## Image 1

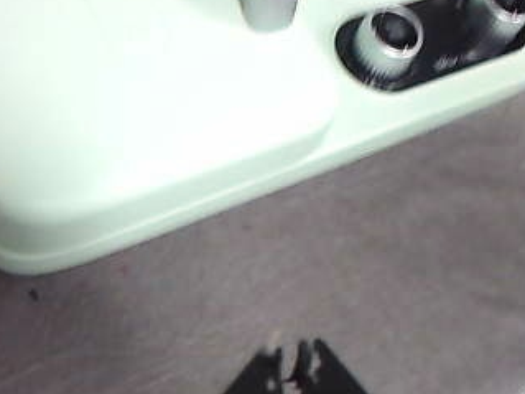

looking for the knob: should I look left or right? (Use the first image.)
right
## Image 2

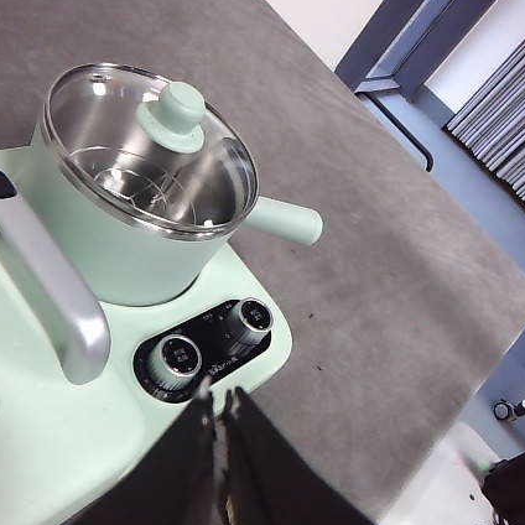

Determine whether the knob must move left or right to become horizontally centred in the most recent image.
right
